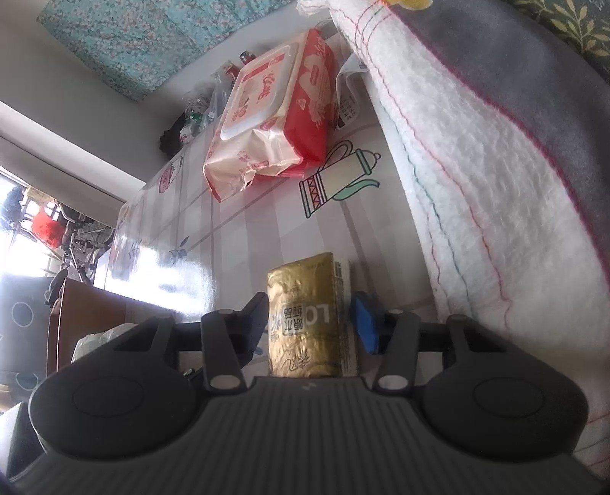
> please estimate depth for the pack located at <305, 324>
14.5 centimeters.
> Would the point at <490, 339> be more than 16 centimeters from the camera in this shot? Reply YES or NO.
NO.
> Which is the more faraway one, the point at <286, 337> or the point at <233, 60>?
The point at <233, 60>.
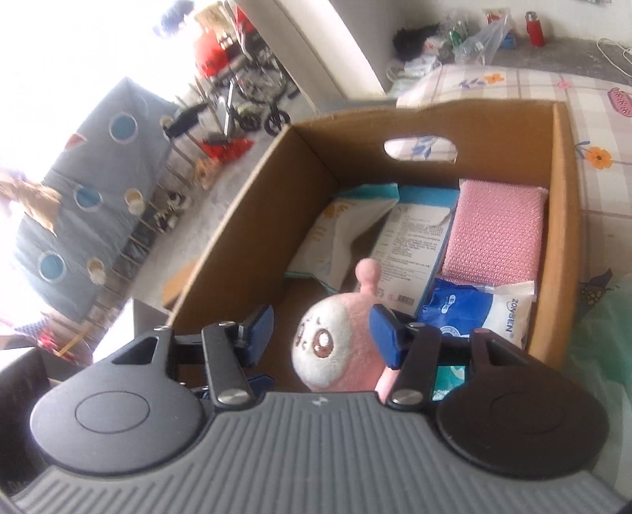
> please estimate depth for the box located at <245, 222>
32.8 centimeters.
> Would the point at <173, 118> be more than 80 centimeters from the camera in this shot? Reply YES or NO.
YES.
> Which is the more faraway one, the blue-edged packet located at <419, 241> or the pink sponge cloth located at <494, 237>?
The blue-edged packet.
